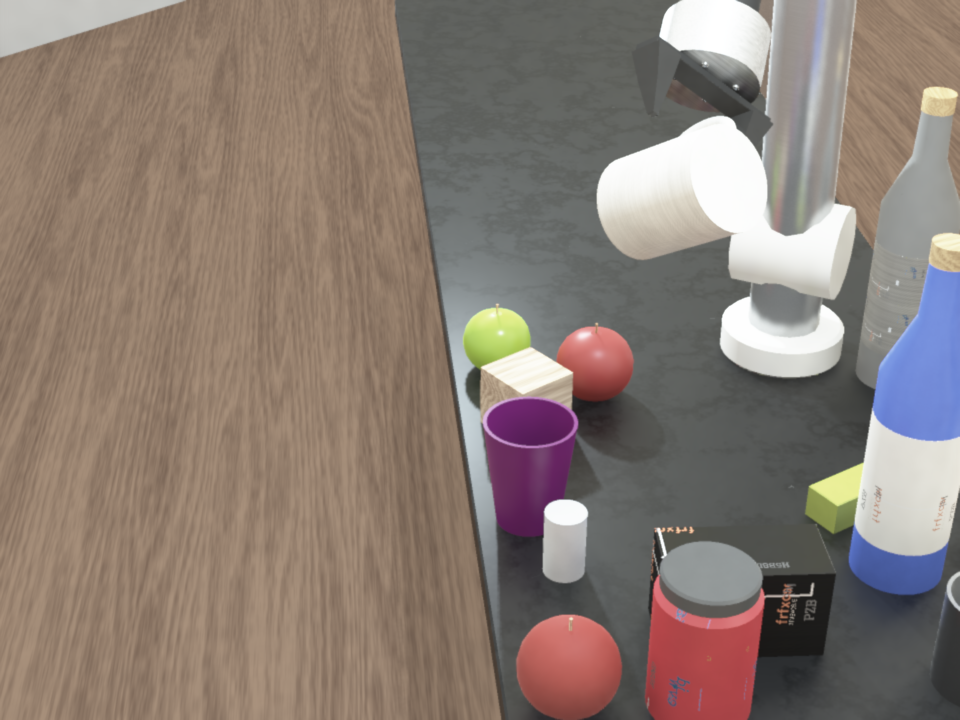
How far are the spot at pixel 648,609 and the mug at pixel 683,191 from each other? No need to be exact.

Approx. 0.36 metres

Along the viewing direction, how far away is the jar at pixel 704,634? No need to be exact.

Approx. 1.05 metres

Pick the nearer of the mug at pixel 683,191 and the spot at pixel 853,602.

The mug at pixel 683,191

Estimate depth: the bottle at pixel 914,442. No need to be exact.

Approx. 1.18 metres

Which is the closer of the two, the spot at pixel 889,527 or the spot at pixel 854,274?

The spot at pixel 889,527

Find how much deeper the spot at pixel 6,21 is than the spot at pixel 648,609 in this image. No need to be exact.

Approx. 3.07 metres

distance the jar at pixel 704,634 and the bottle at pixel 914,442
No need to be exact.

Approx. 0.25 metres

